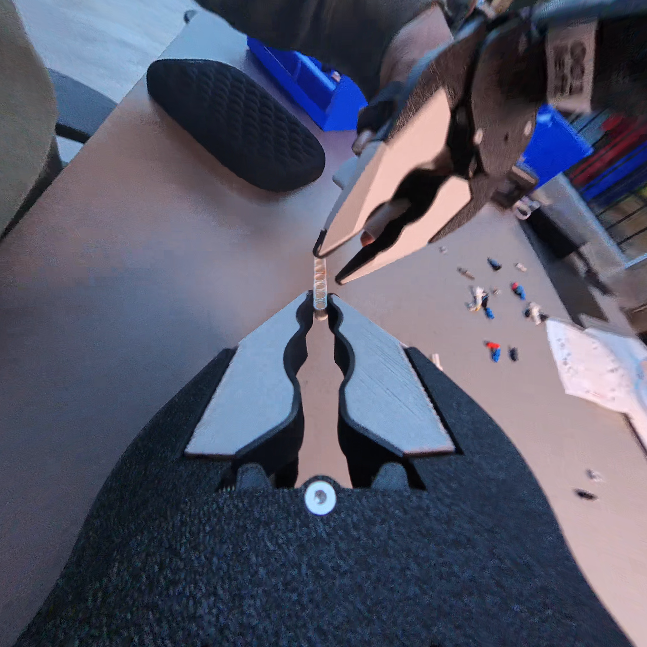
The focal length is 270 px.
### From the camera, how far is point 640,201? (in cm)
350.1

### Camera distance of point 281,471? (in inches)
6.2

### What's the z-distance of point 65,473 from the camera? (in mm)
124

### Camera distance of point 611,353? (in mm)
357

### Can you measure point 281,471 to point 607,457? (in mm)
332

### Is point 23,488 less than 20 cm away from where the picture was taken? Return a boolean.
true

